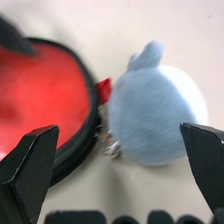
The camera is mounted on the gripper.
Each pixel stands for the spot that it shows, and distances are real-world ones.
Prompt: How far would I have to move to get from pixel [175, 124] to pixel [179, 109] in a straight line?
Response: 1.0 cm

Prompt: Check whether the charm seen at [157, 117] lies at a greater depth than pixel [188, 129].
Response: Yes

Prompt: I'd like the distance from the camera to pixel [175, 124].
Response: 12.0 cm

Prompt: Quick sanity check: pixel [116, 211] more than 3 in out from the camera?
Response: Yes

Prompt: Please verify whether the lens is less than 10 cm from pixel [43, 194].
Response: Yes

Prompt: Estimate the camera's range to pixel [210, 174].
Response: 8.0 cm

